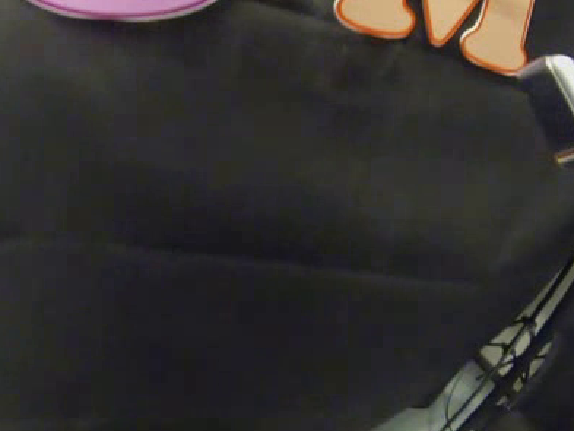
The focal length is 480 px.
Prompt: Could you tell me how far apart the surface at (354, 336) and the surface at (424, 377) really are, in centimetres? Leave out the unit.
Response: 26.2

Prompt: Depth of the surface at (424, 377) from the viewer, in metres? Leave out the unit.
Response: 0.856

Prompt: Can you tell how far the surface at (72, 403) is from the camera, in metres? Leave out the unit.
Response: 0.551

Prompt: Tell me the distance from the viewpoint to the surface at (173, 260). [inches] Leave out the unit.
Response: 20.4

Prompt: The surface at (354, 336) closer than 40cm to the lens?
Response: No

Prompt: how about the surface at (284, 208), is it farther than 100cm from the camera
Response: No

